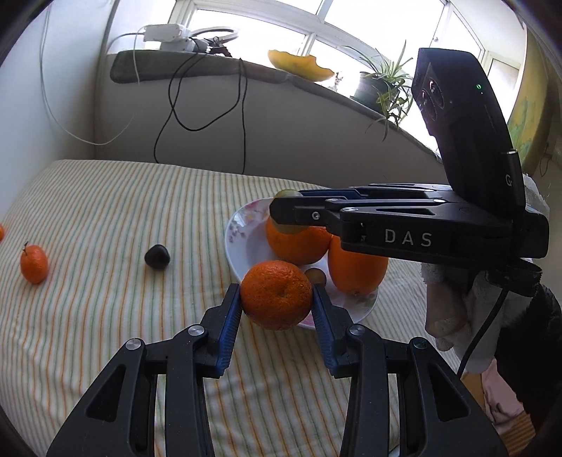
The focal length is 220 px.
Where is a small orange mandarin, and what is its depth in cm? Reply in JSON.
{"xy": [276, 294], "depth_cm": 10.3}
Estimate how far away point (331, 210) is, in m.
0.111
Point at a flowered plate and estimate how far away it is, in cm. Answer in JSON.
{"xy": [236, 225], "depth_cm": 22.2}
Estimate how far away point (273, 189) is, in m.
0.356
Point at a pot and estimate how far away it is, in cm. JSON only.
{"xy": [381, 88], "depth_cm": 43.2}
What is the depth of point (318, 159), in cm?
58.7
